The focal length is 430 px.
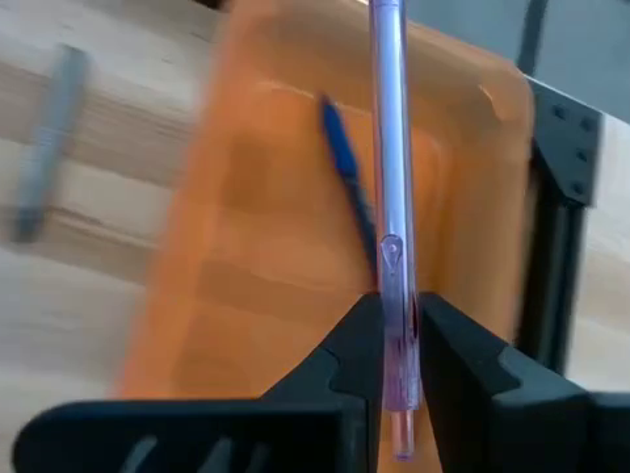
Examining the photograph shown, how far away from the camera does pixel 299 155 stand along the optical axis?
0.716 ft

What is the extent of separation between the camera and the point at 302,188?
215 millimetres

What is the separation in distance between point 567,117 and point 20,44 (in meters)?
0.278

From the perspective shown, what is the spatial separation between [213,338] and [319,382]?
0.144 meters

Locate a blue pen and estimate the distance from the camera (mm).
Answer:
(349,171), 216 mm

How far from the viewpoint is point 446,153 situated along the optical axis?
232 mm

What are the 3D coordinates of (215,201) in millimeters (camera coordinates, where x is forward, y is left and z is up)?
(207, 46, 16)

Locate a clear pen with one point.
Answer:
(390, 225)

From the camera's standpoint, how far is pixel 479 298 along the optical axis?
18.9 cm

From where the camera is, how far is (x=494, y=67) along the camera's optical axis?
0.176m

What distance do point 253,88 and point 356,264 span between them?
103 millimetres

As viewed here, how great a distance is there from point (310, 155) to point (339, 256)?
0.176 ft

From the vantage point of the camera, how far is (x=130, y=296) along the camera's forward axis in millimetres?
194

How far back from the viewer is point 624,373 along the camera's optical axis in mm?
226

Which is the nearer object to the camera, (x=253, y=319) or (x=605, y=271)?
(x=253, y=319)

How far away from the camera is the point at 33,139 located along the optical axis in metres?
0.199

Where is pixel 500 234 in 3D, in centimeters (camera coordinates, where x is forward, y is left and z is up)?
(18.7, -8.5, 0.1)

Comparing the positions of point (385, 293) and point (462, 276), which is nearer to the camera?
point (385, 293)

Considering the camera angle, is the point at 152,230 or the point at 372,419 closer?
the point at 372,419
